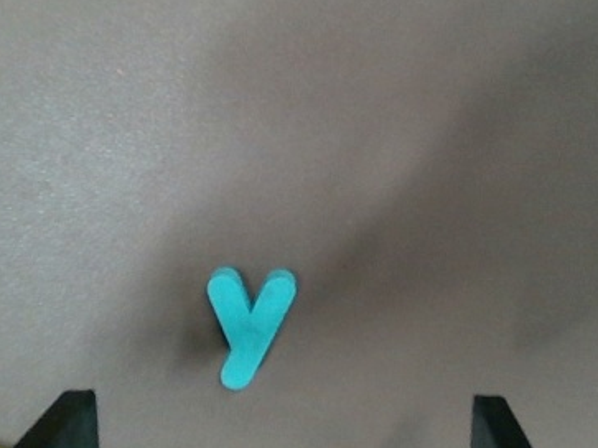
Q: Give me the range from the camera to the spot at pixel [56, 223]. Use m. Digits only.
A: 0.180
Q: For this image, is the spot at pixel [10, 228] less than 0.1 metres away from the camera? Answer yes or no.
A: No.
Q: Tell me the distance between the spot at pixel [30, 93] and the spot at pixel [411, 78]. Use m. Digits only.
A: 0.103
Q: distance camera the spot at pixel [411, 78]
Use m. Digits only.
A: 0.170
